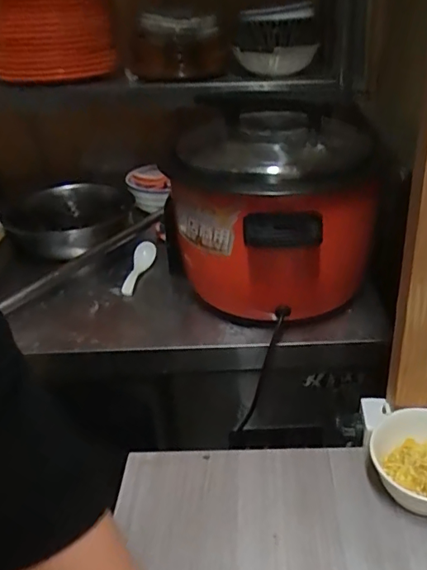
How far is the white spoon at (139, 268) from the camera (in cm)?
94.0
